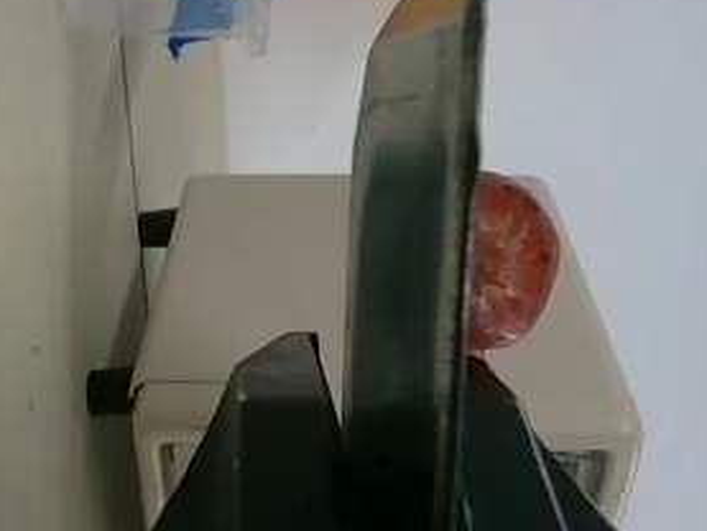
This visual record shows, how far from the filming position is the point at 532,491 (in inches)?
2.72

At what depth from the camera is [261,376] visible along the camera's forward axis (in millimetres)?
79

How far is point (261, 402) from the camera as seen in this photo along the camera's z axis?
7.5cm

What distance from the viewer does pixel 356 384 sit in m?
0.07

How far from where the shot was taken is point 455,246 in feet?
0.20

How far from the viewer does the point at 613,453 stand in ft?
1.10

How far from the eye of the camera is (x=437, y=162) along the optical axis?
62 millimetres
